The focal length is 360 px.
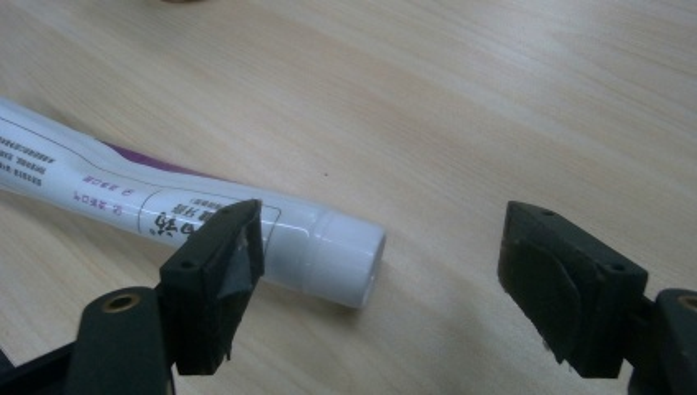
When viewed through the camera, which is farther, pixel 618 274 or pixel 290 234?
pixel 290 234

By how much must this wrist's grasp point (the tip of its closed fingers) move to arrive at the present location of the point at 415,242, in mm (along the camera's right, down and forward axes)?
(17, 11, 24)

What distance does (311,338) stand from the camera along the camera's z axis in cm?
12.3

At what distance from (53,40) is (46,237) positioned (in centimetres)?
13.2

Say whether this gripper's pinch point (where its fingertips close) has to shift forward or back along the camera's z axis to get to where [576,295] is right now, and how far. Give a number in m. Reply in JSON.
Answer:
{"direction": "back", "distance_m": 0.044}

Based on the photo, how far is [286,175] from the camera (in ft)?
0.50

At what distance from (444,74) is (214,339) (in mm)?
157

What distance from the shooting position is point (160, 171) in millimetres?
136

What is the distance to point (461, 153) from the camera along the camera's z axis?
0.15m

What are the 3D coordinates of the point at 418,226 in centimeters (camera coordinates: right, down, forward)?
(2.7, 1.1, 13.9)

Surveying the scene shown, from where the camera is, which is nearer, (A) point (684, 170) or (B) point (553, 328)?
(B) point (553, 328)

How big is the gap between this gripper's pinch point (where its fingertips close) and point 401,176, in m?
0.04

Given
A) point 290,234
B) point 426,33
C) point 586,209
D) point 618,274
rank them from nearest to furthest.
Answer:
1. point 618,274
2. point 290,234
3. point 586,209
4. point 426,33

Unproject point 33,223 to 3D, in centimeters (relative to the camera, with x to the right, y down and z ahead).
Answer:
(-13.2, 1.1, 14.9)

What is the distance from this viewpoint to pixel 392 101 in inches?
6.65

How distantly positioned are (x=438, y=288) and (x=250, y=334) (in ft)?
0.22

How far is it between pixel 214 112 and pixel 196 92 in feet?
0.06

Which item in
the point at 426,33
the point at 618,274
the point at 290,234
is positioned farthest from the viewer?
the point at 426,33

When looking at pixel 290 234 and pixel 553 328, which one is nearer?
pixel 553 328

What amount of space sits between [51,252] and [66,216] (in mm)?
16

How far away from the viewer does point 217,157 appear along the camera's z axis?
16.0 centimetres

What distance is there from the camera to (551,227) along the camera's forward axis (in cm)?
7.7

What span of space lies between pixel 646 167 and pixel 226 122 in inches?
7.21

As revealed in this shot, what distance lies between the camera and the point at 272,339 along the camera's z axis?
123 millimetres

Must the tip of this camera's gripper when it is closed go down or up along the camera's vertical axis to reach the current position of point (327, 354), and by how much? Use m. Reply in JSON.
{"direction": "down", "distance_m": 0.046}

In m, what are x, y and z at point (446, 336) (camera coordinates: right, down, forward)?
(0.033, 0.047, 0.121)

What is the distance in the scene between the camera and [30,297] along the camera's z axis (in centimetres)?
13.4
